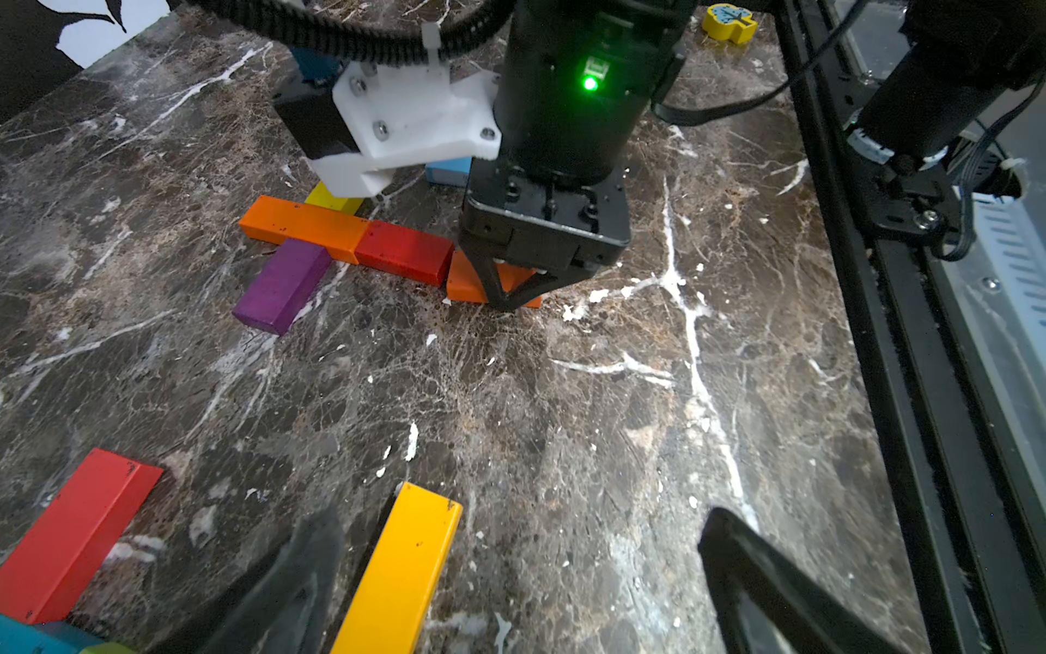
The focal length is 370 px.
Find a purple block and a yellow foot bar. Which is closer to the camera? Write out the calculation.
Purple block: at (281, 286), depth ~ 22.9 cm
Yellow foot bar: at (403, 567), depth ~ 15.7 cm
Depths: 15.7 < 22.9
Closer: yellow foot bar
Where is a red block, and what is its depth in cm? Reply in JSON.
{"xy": [405, 250], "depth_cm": 24.3}
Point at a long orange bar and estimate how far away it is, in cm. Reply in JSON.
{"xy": [302, 222], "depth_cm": 25.5}
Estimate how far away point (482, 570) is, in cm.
16.9
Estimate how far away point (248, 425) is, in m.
0.201
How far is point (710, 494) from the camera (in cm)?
18.6
